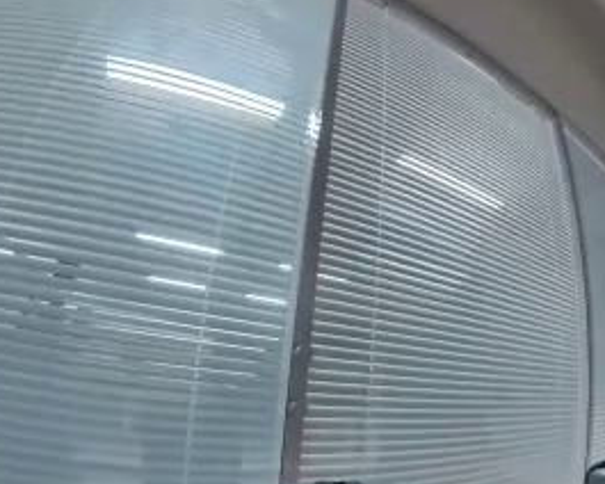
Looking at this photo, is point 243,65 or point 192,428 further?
point 243,65

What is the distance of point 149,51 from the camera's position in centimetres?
73.0

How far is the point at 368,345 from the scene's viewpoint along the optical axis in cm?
65.6

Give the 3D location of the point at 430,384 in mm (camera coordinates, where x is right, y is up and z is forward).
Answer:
(283, -309, 680)

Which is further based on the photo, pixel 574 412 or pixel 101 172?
pixel 574 412

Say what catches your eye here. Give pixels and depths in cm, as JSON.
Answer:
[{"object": "blinds", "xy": [58, 245], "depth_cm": 53.2}]

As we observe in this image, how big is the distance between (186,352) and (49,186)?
38.5cm

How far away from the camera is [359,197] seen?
77.9 centimetres

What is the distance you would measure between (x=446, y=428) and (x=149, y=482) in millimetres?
623

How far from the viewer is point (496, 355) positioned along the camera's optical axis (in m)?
0.79

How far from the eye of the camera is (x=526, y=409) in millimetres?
774

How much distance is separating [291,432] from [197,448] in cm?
16.4

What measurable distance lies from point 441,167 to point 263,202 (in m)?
0.54

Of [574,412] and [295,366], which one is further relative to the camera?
[574,412]

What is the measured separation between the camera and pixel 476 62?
4.168 ft

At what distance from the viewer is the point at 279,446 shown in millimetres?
530

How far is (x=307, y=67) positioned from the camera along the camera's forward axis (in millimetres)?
872

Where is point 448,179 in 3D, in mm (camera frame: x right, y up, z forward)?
(401, 187, 928)
